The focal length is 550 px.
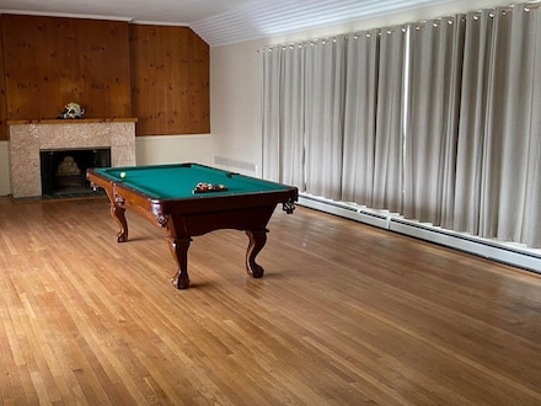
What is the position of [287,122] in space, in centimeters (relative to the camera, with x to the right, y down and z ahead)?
(24, -121, 821)

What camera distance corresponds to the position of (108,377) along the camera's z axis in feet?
9.76

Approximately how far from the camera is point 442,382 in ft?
10.1

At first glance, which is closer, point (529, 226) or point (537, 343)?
point (537, 343)

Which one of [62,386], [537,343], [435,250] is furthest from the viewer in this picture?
[435,250]

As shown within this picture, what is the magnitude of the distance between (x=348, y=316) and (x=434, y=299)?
0.81m

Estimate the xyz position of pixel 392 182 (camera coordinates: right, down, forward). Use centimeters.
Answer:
(138, -24, 637)

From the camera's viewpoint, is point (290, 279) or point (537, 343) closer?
point (537, 343)

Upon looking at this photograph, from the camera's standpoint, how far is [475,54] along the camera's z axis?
5325mm

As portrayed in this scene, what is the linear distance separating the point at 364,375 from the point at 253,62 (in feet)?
22.1

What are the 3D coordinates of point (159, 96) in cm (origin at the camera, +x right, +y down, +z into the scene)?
(-202, -193, 975)

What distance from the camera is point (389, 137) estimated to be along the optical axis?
639cm

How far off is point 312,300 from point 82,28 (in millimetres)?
6505

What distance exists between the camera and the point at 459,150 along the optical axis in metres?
5.53

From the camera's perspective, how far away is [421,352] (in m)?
3.43

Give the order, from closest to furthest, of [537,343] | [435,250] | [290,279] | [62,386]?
[62,386] → [537,343] → [290,279] → [435,250]

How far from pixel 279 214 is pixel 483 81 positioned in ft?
10.3

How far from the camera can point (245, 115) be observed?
9.36 meters

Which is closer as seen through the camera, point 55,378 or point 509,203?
point 55,378

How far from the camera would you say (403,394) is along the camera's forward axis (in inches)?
115

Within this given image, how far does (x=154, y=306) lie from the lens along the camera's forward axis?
4006 millimetres

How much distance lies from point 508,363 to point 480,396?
487mm

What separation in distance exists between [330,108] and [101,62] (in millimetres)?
4027
